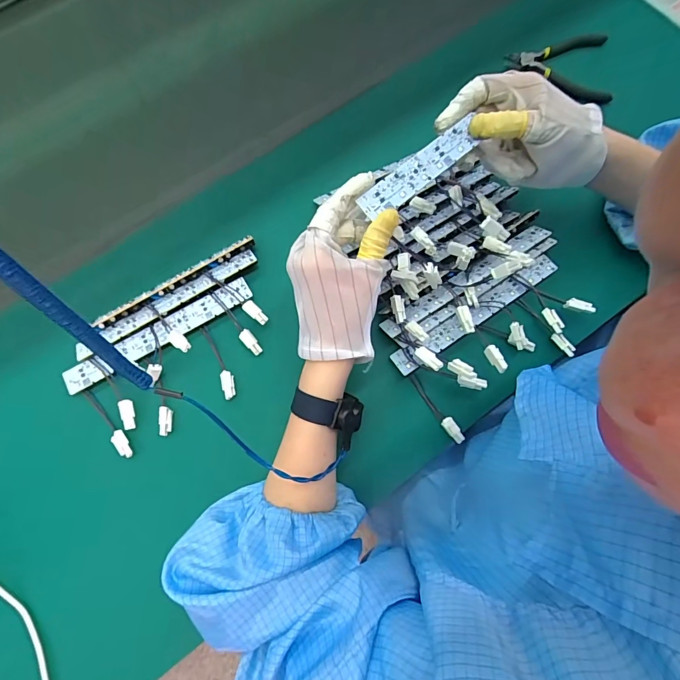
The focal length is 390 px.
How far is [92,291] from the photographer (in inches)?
15.92

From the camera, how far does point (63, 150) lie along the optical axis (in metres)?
0.412

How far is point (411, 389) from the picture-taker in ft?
1.236

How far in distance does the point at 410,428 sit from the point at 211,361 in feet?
0.663

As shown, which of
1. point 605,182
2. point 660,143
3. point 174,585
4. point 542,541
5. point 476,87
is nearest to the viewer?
point 542,541

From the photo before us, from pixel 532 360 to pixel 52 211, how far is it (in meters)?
0.511

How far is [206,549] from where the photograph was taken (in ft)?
0.980

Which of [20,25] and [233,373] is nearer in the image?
[233,373]

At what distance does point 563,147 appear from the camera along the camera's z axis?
313 mm

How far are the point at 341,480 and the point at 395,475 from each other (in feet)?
0.164

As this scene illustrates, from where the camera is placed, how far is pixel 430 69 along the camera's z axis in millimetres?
454

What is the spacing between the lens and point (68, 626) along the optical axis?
13.07 inches

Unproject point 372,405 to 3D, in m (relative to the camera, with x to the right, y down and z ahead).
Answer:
(0.031, 0.062, 0.377)

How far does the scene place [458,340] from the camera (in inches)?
15.04

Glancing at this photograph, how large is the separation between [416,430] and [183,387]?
22.5 cm

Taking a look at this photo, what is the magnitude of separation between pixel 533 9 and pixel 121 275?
570mm

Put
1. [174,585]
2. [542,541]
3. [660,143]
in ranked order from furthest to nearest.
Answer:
[660,143]
[174,585]
[542,541]

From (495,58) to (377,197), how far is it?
32.9 cm

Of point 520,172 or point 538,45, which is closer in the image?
point 520,172

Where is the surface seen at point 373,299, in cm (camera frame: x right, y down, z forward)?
(2.5, -3.1, 29.7)

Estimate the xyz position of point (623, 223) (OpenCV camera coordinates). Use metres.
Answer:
(0.285, -0.117, 0.394)

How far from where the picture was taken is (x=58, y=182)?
407mm
